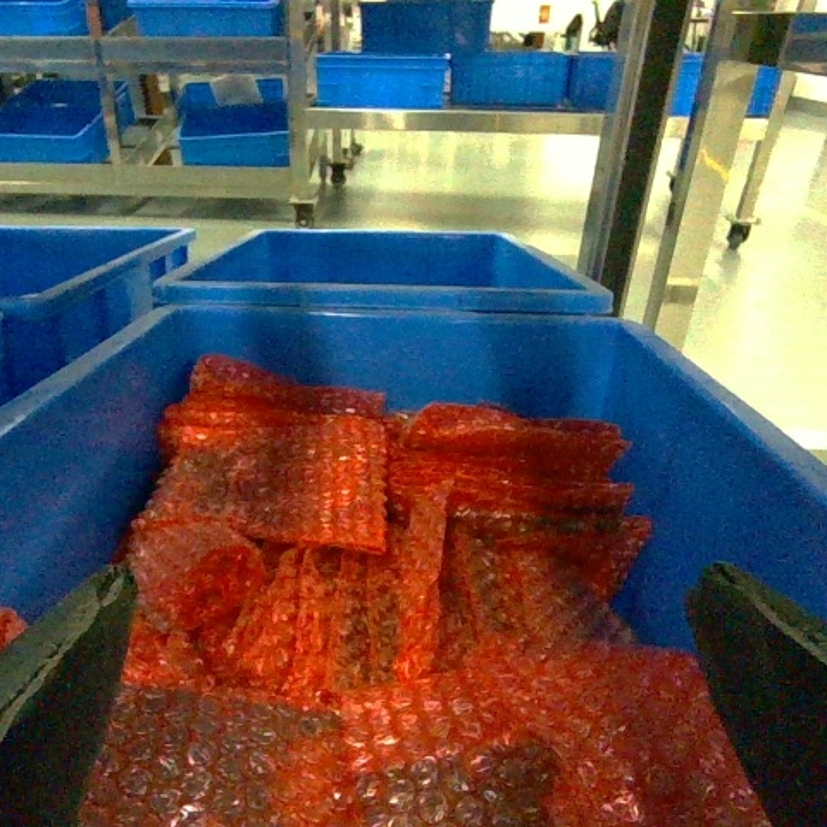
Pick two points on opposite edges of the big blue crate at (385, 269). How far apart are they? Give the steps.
Physical size ~ 35.0 cm
Opposite edges: (196, 265), (580, 274)
Size in pixels = sqrt((580 - 196)**2 + (274 - 265)**2) = 384 px
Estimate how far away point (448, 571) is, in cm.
36.1
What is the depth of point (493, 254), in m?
0.945
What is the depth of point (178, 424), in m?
0.460
